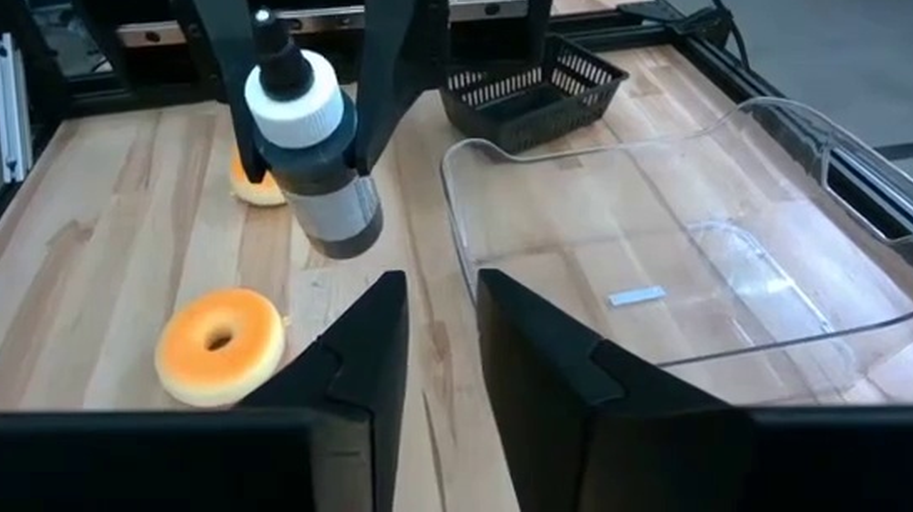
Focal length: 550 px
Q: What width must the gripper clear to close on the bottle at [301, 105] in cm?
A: 3.1 centimetres.
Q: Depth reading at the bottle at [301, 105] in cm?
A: 15.3 centimetres.
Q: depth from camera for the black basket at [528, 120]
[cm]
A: 48.3 centimetres.
